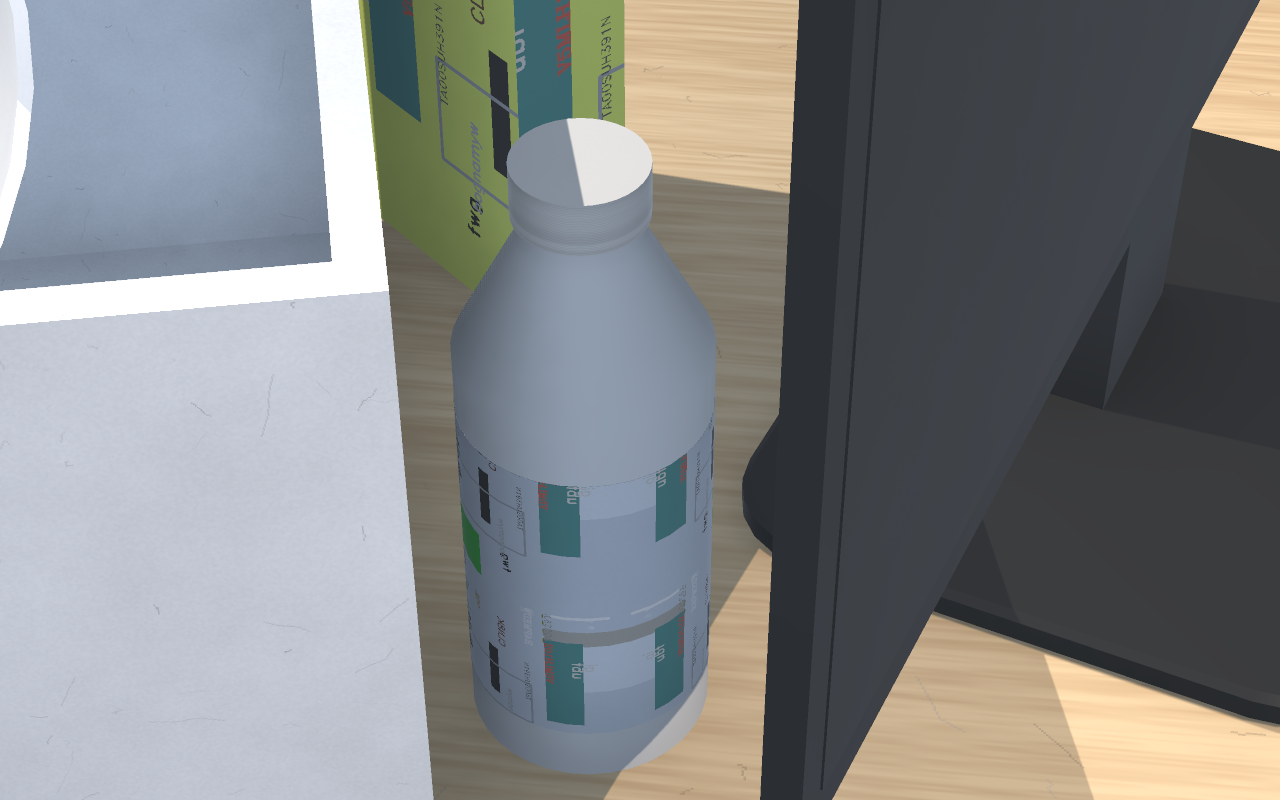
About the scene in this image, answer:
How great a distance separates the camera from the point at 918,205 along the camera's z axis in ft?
1.305

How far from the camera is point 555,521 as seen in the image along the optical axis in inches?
21.78

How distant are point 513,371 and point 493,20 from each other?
15.9 centimetres

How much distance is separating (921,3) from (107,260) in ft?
1.420

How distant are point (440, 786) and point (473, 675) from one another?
1.14 inches

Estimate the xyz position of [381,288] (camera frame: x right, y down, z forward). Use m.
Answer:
(-0.041, -0.018, 0.402)

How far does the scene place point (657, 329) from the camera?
21.08 inches

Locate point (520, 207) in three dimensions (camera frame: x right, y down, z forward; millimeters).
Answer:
(-24, -39, 520)

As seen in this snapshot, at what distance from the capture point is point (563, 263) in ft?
1.723

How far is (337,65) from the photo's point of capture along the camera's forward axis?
0.447 metres

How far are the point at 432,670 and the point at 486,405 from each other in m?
0.117

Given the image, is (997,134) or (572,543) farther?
(572,543)

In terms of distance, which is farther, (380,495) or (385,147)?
(385,147)

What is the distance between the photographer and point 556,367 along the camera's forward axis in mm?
531

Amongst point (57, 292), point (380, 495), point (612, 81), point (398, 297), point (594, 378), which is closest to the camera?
point (57, 292)

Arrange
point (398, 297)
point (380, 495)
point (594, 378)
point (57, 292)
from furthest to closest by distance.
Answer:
point (398, 297), point (594, 378), point (380, 495), point (57, 292)

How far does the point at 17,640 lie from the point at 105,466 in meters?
0.044

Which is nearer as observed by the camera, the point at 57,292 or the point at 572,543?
the point at 57,292

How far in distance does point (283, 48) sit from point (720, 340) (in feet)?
0.487

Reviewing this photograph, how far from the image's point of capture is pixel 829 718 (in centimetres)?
44.8

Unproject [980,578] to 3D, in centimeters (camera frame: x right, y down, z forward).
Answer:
(8.6, 4.5, 64.4)

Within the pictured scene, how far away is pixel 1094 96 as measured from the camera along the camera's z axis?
50.1cm

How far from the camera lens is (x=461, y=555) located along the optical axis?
2.180 feet
